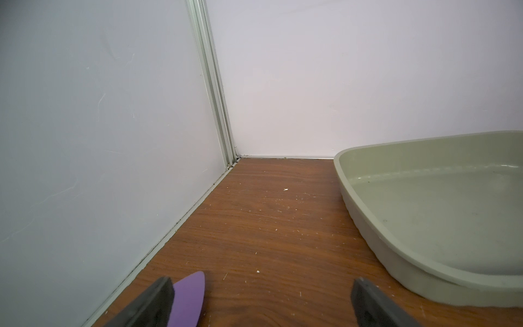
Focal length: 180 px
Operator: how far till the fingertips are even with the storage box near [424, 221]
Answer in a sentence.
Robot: I'd say 5.5 inches.
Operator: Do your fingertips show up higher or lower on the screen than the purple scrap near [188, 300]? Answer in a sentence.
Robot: In the camera image, the fingertips appear higher than the purple scrap near [188, 300].
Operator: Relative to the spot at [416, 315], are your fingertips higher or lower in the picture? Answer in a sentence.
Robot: The fingertips are higher in the picture.
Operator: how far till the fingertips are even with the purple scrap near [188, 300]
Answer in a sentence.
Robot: I'd say 2.2 inches.
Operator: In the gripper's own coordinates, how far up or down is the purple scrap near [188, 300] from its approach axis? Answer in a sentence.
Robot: That's 4.6 inches down, gripper frame.
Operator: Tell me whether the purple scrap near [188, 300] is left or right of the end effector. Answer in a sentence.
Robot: That's left.
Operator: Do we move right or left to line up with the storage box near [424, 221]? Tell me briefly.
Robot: From what I can see, right.
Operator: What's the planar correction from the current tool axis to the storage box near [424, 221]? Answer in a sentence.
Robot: The gripper should go 9.1 inches right and 3.4 inches down.
